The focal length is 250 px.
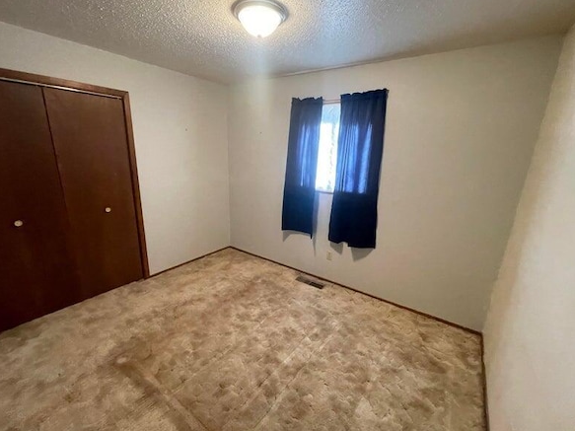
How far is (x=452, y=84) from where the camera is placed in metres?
2.02

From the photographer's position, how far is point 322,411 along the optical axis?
1.47 metres

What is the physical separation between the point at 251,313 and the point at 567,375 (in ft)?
6.73

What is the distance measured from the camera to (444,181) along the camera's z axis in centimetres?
215

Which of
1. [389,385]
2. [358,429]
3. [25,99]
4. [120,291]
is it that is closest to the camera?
[358,429]

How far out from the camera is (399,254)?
2466mm

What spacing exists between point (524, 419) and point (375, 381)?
0.82 m

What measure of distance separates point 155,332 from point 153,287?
32.3 inches

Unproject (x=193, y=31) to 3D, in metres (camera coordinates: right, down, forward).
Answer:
(-0.69, -1.36, 1.85)

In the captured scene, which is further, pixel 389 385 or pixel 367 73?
pixel 367 73

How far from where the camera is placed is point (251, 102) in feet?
10.7

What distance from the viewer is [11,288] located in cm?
206

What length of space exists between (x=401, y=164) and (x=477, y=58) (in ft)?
2.98

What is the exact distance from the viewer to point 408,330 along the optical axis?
7.21 ft

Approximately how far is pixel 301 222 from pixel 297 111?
128cm

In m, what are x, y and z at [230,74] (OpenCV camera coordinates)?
(-0.67, -1.64, 2.92)

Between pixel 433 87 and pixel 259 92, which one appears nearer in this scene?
pixel 433 87

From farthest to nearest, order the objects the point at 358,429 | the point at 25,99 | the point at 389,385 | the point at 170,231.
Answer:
the point at 170,231 > the point at 25,99 > the point at 389,385 > the point at 358,429

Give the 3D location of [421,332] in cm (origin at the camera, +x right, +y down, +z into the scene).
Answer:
(118, 104, 217)

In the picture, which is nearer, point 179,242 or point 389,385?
point 389,385

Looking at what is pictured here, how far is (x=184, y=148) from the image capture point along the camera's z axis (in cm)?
312

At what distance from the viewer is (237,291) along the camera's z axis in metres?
2.74

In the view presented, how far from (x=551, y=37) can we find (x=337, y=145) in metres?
1.61
